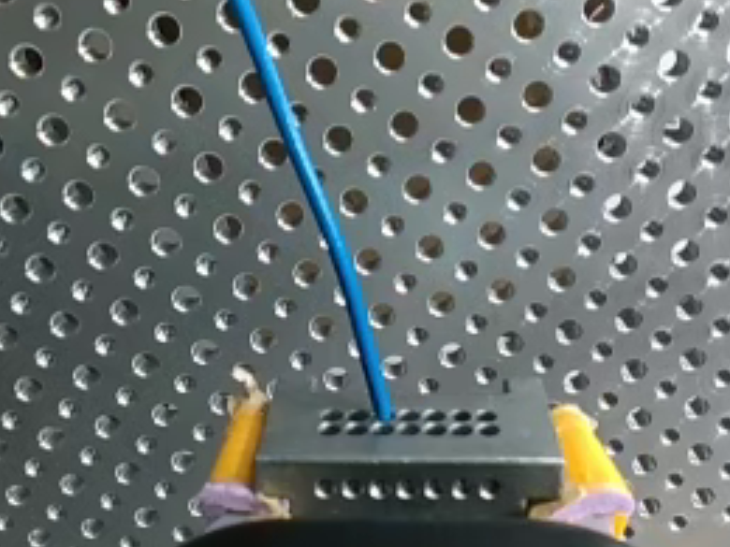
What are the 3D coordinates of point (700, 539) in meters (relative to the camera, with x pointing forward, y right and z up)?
(0.294, 0.119, -0.095)

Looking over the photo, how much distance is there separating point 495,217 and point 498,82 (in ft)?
0.128

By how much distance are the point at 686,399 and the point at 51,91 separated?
0.700 feet

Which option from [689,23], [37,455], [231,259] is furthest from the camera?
[37,455]

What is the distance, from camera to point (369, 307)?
26.1 centimetres

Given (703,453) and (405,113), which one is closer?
(405,113)

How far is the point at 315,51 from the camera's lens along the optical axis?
0.756 feet

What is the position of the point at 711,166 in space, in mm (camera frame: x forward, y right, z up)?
(243, 100, 31)

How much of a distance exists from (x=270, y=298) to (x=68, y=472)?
9.3cm

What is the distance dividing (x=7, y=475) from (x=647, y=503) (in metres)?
0.219

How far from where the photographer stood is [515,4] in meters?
0.226

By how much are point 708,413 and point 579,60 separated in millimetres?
126

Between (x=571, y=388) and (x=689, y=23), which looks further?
(x=571, y=388)

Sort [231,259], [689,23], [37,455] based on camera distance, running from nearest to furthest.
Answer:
[689,23] < [231,259] < [37,455]

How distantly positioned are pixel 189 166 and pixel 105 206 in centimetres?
2.7

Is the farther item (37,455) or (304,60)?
(37,455)

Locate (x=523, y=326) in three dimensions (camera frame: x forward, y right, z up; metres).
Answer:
(0.262, 0.050, -0.017)

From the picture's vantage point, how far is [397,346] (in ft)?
0.871

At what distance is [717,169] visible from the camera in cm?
24.3

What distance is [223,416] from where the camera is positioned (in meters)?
0.276

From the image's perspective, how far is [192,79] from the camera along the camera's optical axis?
234 millimetres

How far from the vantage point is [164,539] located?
294 millimetres

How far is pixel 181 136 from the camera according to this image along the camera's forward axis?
23.9 centimetres
